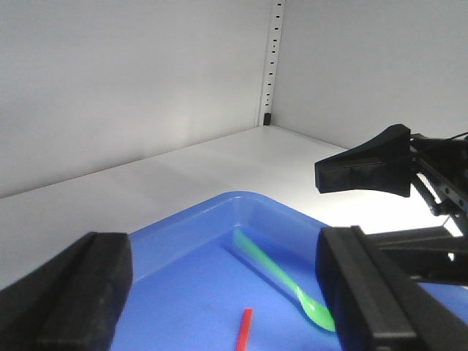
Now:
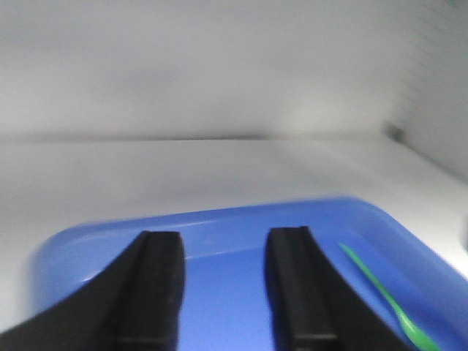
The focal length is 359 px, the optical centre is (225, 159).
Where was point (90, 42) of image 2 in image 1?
out of view
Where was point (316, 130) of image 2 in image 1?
[196, 134]
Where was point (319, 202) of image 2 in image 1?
[201, 205]
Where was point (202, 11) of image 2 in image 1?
[28, 37]
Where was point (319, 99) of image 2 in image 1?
[189, 104]
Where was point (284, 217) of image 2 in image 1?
[167, 232]
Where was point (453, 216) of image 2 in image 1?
hidden
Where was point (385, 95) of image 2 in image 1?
[251, 86]
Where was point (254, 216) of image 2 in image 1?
[133, 240]
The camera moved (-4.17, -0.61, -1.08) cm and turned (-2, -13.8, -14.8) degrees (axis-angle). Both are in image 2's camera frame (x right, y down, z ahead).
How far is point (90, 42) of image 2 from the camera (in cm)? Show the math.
Match in image 1: out of view, so can't triangulate
Depth: about 37.1 cm
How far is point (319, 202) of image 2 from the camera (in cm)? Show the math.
Match in image 1: (201, 205)
Lens distortion: small
With the camera's turn undone = (201, 205) rotated by (2, 13.8, 14.8) degrees = (278, 196)
Disparity in x = 278 - 319 = -41 px
Pixels from centre = 278 - 225 = 53 px
Depth = (focal length * move right - pixels from centre * move ahead) / disparity = (359 * (-4.17) - 53 * (-1.08)) / (-41) = (-1497.03 - (-57.24)) / (-41) = -1439.79 / (-41) = 35.1 cm
